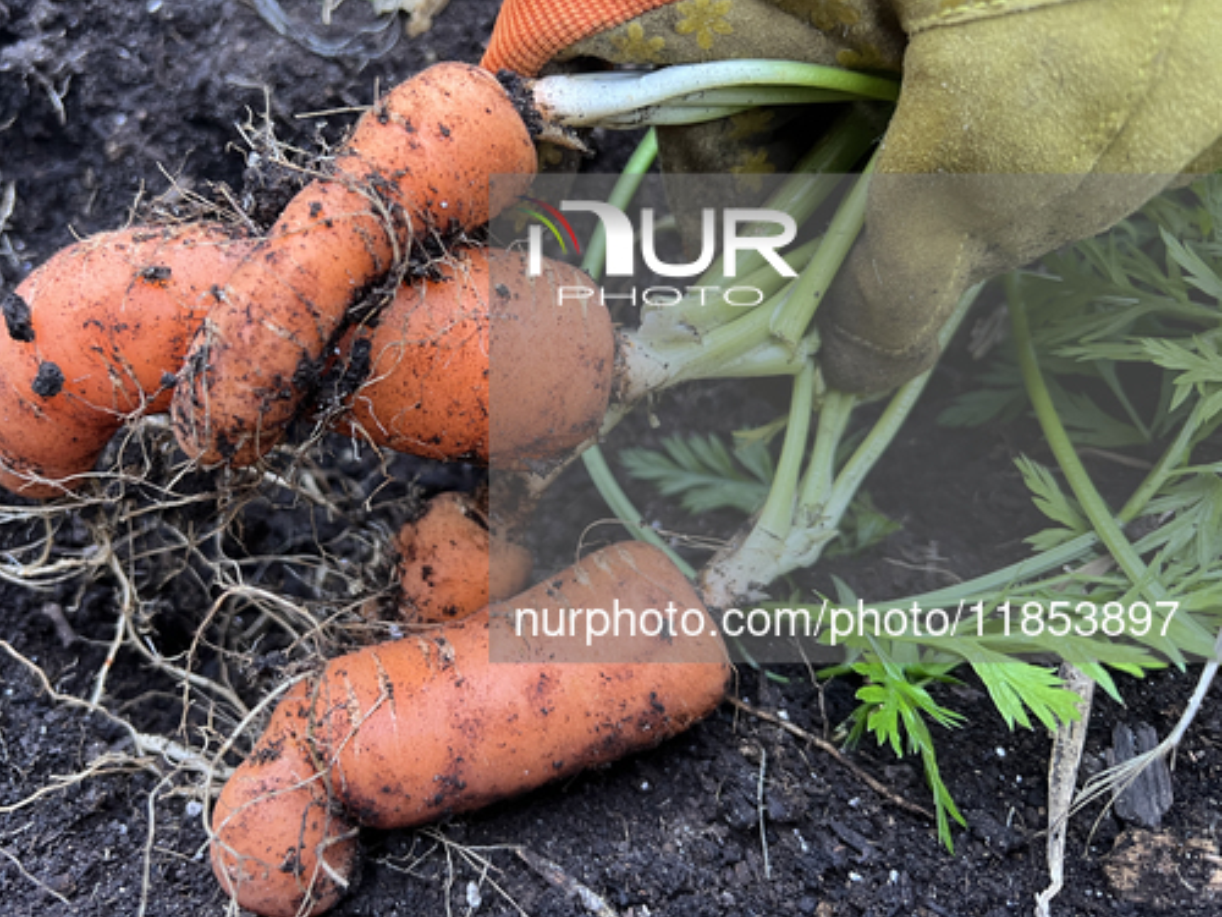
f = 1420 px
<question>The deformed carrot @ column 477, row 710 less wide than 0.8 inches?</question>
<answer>Nope</answer>
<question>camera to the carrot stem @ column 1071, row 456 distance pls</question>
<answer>The depth is 12.0 inches.</answer>
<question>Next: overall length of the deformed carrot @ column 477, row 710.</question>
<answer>Somewhere around 4.1 inches.</answer>
